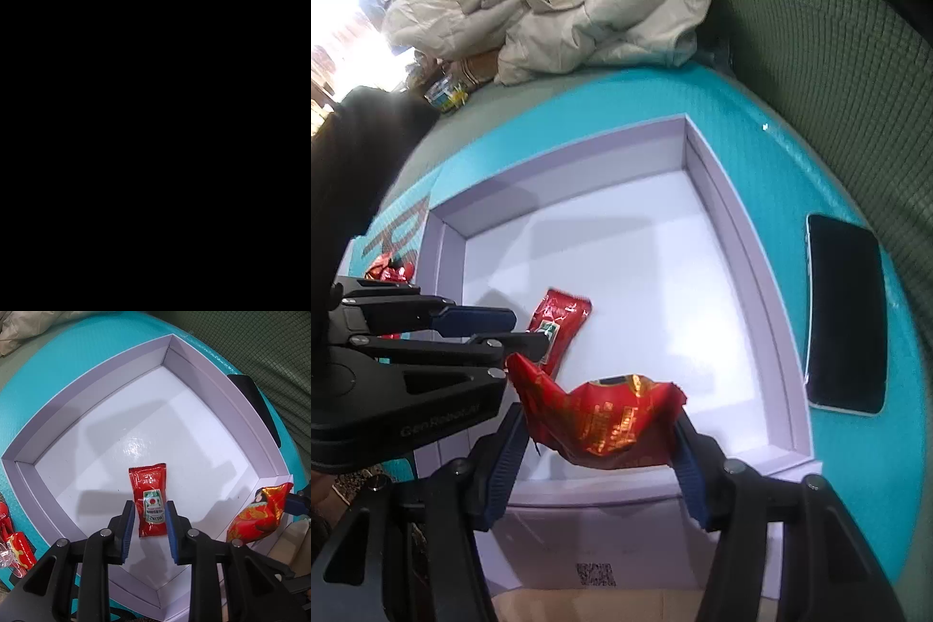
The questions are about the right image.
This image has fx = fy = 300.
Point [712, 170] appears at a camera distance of 16.5 centimetres.
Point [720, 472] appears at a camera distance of 7.1 centimetres.
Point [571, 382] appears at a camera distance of 18.1 centimetres.
